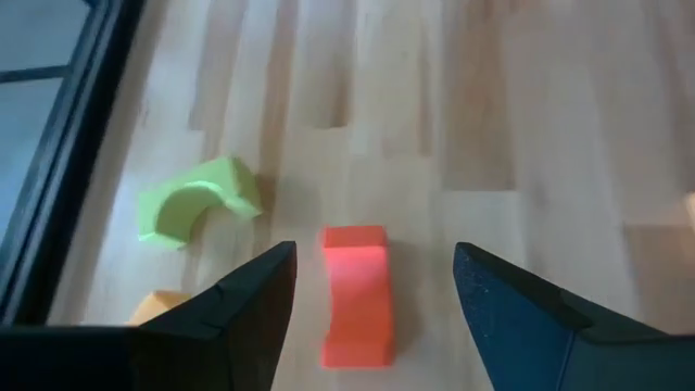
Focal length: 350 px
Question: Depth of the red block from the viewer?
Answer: 165 mm, roughly.

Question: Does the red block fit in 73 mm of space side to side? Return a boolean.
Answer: True

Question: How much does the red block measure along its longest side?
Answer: I'd guess 61 mm.

